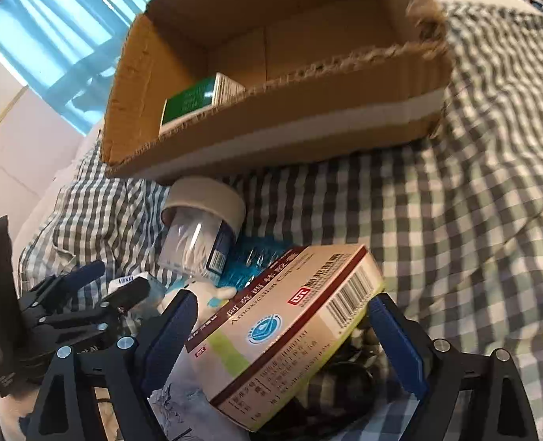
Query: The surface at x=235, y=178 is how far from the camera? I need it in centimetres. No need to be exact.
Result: I'd say 25 cm.
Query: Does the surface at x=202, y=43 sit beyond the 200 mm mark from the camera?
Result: yes
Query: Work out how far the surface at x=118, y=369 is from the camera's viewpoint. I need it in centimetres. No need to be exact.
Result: Approximately 5 cm.
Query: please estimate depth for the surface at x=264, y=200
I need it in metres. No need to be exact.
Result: Approximately 0.22 m.
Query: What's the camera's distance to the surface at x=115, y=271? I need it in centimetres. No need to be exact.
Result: I'd estimate 26 cm.
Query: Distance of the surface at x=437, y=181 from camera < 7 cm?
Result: no
